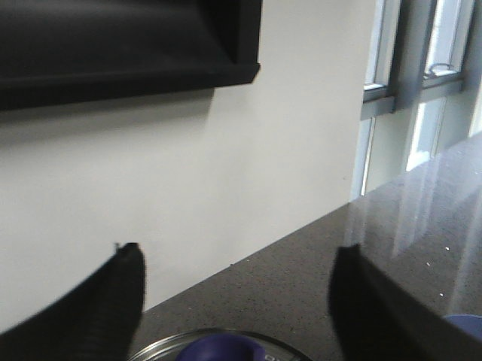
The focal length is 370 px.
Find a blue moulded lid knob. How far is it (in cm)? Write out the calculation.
Position in the image: (220, 346)
Edges: (185, 347), (263, 347)
Apparent size = 263 − 185 = 78 px
True size ≈ 4.5 cm
Depth = focal length × true size ÷ apparent size = 370 × 4.5 ÷ 78 = 21.3 cm
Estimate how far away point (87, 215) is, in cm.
39.9
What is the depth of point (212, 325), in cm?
47.6
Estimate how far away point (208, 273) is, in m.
0.558
